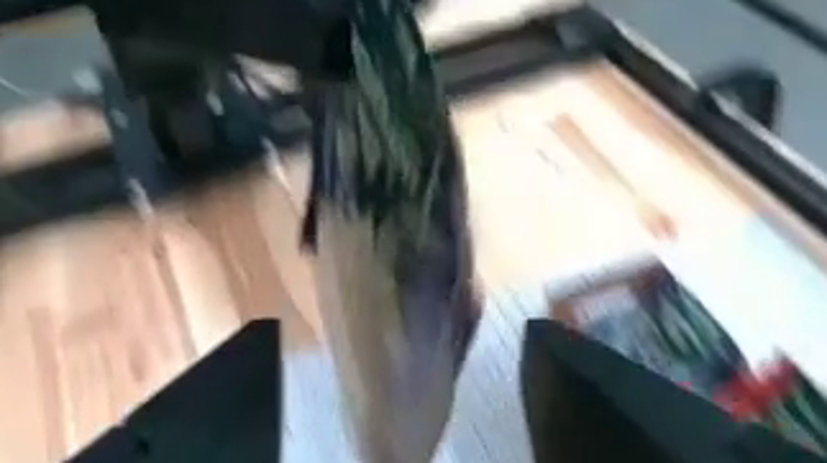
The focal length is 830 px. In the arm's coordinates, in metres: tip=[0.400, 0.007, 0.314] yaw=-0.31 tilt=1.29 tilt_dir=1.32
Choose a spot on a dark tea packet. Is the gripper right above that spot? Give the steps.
Dark tea packet: at (390, 234)
Spot straight below the gripper: (414, 346)
Error right in the image ≈ -0.001 m
Error up in the image ≈ 0.007 m
Image right, in the arm's axes = (cos(yaw), sin(yaw)) = (cos(-0.31), sin(-0.31)) = (0.952, -0.305)
Image up, in the arm's axes = (-sin(yaw), cos(yaw)) = (0.305, 0.952)
Move = error right × image right + error up × image up = -0.001 × (0.952, -0.305) + 0.007 × (0.305, 0.952) = (0.001, 0.007) m
Goal = tip + move = (0.400, 0.007) + (0.001, 0.007) = (0.401, 0.014) m
Length of the move = √(0.001² + 0.007²) = 0.007 m
Lined up (within 0.02 m)? 0.007 < 0.02, so yes
